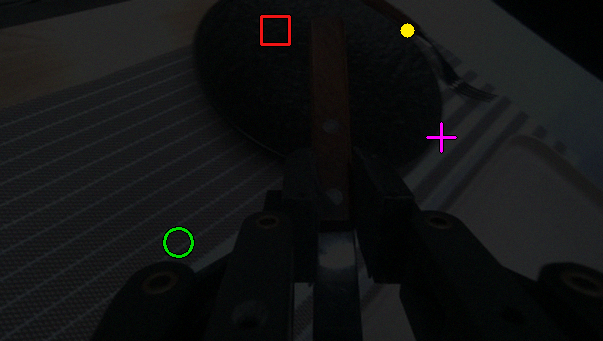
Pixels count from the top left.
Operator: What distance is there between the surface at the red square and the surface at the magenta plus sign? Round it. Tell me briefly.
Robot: It's about 0.18 m.
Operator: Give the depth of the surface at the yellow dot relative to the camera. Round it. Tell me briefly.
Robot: Estimated at 0.32 m.
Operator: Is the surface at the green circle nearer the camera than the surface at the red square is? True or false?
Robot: True.
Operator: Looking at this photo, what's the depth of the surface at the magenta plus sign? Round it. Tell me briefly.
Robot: Somewhere near 0.28 m.
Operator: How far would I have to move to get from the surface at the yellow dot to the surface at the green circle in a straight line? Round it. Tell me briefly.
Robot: Around 0.30 m, point to point.
